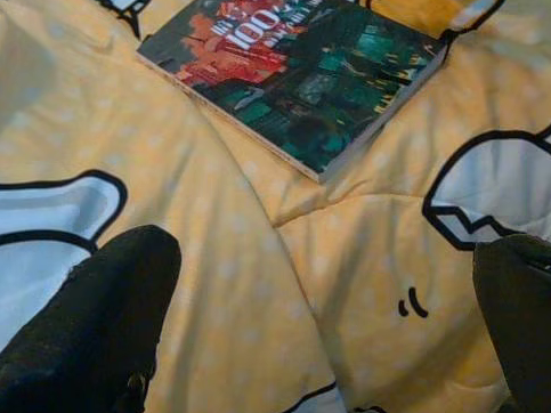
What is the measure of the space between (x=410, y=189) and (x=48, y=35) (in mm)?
308

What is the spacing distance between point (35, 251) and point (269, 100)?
7.18 inches

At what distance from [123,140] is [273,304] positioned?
0.153 metres

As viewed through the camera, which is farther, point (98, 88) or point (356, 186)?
point (98, 88)

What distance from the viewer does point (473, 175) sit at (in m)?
0.311

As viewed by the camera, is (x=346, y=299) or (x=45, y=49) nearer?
(x=346, y=299)

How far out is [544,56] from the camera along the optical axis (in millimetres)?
339

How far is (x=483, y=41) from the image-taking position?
0.350m

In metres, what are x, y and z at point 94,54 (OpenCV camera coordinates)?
(-0.148, -0.125, 0.391)

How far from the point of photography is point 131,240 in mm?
89

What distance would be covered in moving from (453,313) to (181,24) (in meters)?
0.313

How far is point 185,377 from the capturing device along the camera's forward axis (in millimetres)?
291

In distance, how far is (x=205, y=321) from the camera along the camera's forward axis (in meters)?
0.289

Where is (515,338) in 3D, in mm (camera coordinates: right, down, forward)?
(44, 24, 84)

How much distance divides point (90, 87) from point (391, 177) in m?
0.237

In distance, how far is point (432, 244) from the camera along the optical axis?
31.3 centimetres

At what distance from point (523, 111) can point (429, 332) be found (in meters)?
0.168

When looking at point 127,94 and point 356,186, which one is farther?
point 127,94

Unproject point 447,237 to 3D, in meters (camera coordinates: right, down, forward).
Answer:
(0.116, 0.021, 0.312)

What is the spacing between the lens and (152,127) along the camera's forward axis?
1.110 ft

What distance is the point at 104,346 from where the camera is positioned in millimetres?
67
